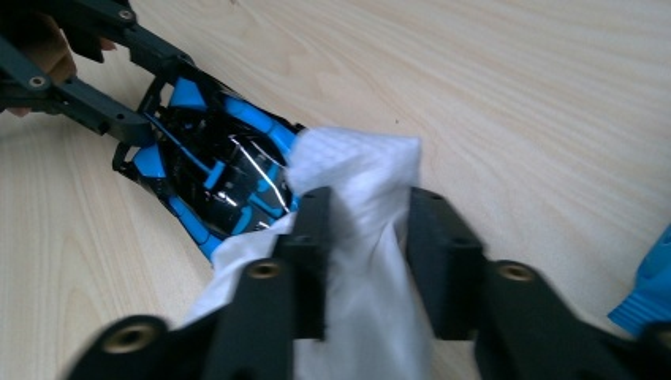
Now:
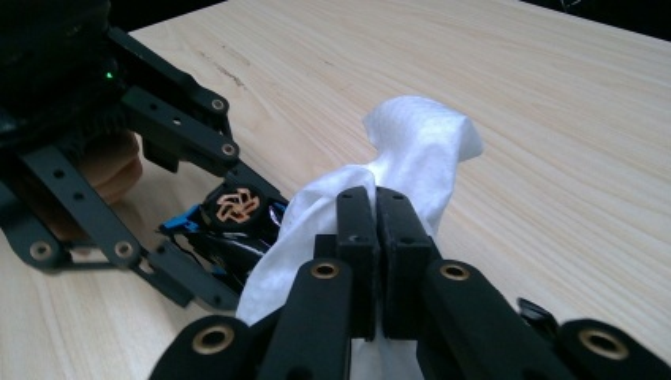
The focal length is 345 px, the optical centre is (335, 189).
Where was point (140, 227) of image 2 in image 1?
hidden
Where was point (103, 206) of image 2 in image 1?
moved
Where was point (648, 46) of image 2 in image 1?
out of view
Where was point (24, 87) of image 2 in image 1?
moved
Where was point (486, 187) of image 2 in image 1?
[454, 45]
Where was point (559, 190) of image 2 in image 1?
[534, 35]
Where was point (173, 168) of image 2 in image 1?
moved
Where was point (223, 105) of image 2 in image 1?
moved
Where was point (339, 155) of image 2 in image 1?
[314, 43]
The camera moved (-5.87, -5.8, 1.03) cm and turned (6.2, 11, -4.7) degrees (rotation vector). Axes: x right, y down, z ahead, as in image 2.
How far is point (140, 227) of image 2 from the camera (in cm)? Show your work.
In image 1: hidden, so can't triangulate
Estimated depth ≈ 21.0 cm
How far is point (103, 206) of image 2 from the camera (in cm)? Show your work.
In image 1: it moved, so can't triangulate
Estimated depth ≈ 12.0 cm
